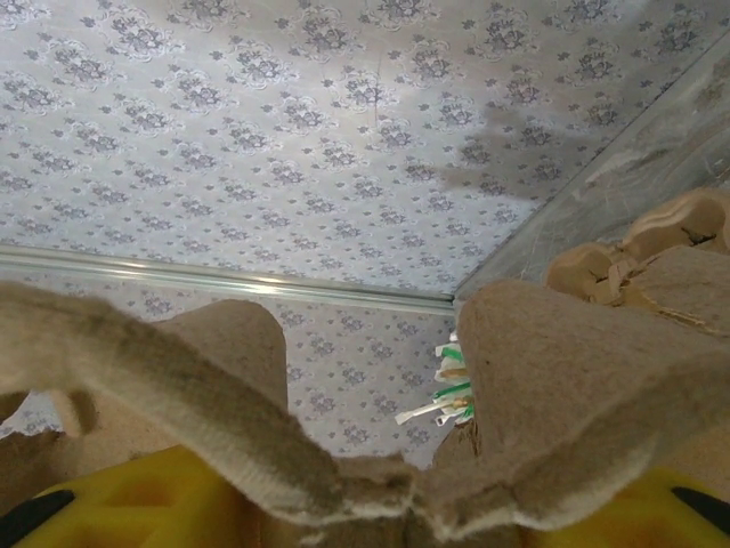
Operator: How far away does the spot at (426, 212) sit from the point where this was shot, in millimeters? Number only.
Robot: 776
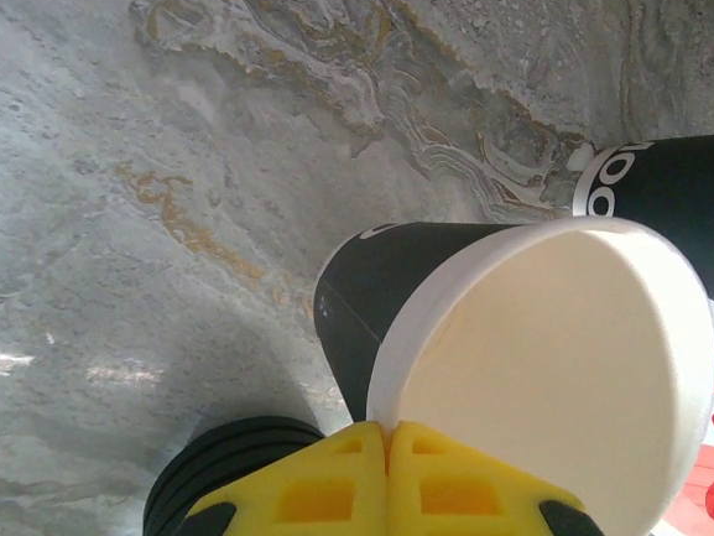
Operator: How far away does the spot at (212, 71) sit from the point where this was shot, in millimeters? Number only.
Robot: 191
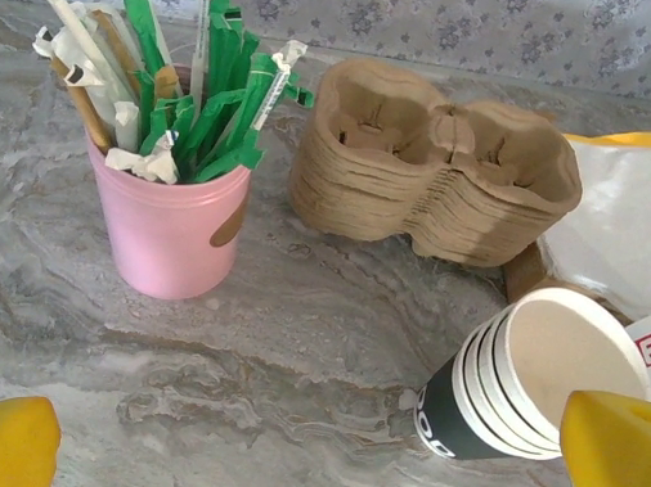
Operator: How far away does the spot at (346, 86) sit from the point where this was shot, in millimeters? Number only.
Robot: 402
